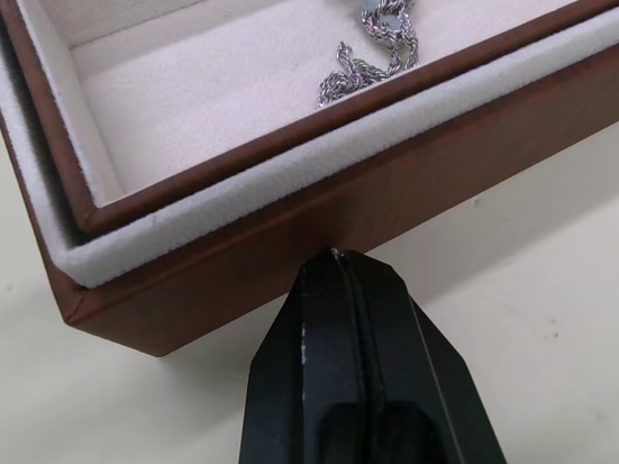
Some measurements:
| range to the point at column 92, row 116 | 116 mm |
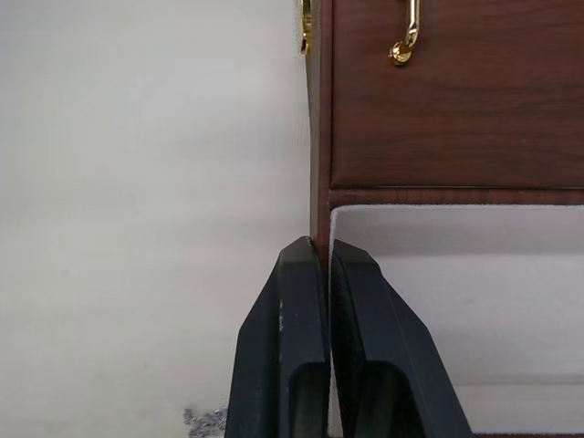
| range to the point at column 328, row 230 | 79 mm |
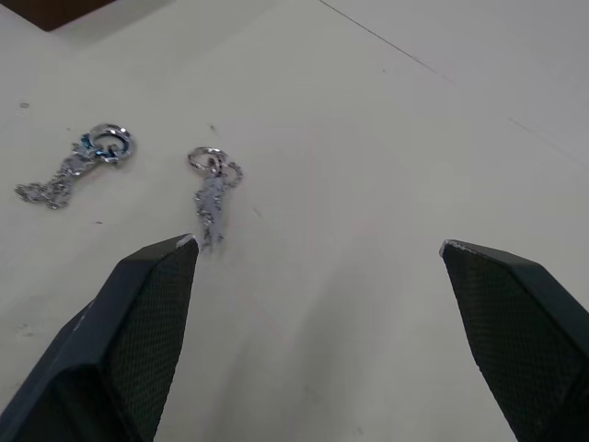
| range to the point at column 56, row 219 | 144 mm |
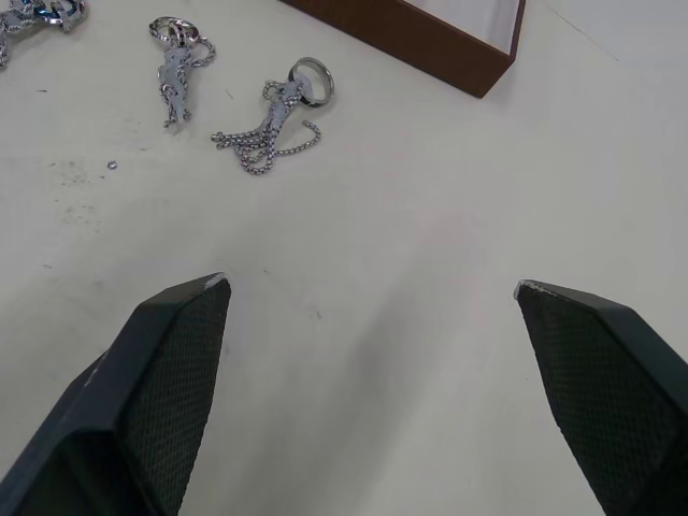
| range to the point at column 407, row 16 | 198 mm |
